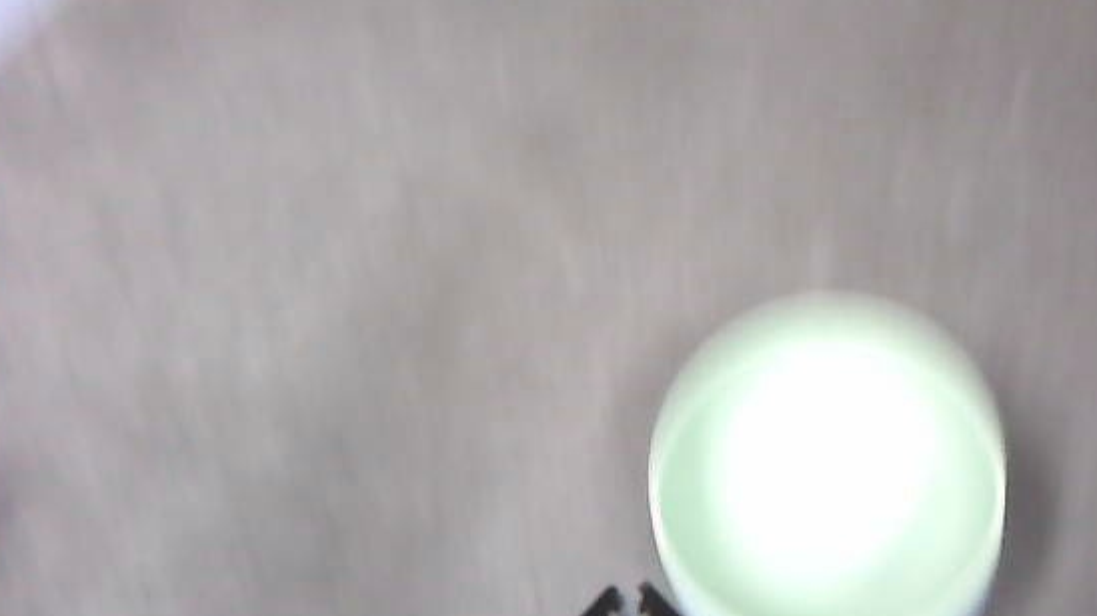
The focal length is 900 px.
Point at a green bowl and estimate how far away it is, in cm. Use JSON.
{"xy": [829, 457], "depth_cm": 42.6}
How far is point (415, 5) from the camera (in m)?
0.74
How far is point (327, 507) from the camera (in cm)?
49.6
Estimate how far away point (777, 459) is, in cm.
43.8
